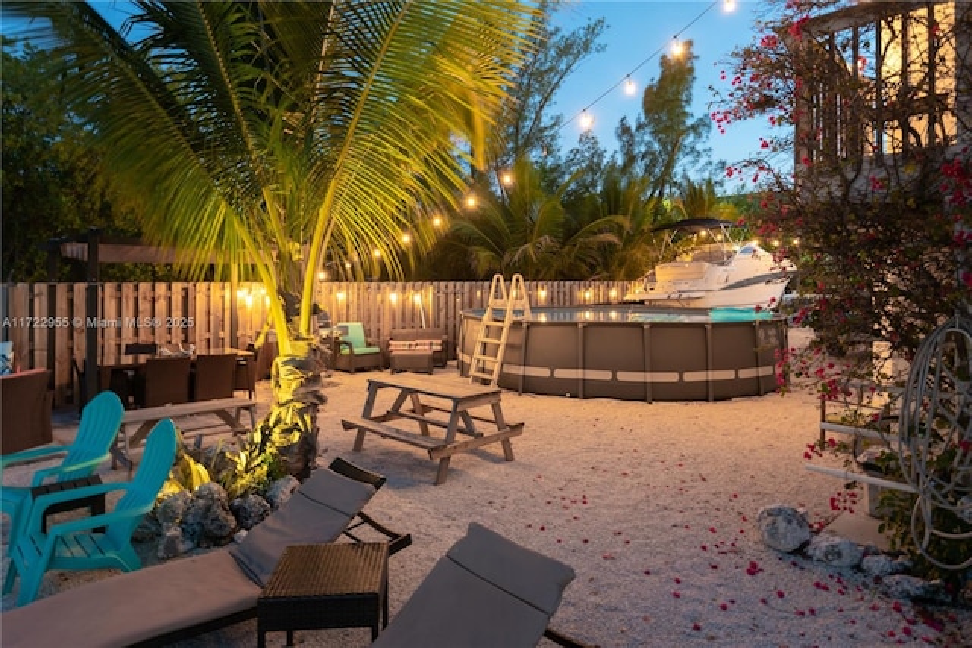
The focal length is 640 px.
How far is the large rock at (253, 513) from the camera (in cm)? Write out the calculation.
Edges: (237, 525), (269, 505)
Real size ≈ 30.2 cm
Apparent size = √((269 - 237)² + (525 - 505)²) = 38 px
Depth = focal length × real size / apparent size = 640 × 30.2 / 38 = 508.6 cm
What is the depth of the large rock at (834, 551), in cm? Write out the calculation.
Edges: (809, 543), (861, 559)
Real size ≈ 37.1 cm
Apparent size = √((861 - 809)² + (559 - 543)²) = 54 px
Depth = focal length × real size / apparent size = 640 × 37.1 / 54 = 439.7 cm
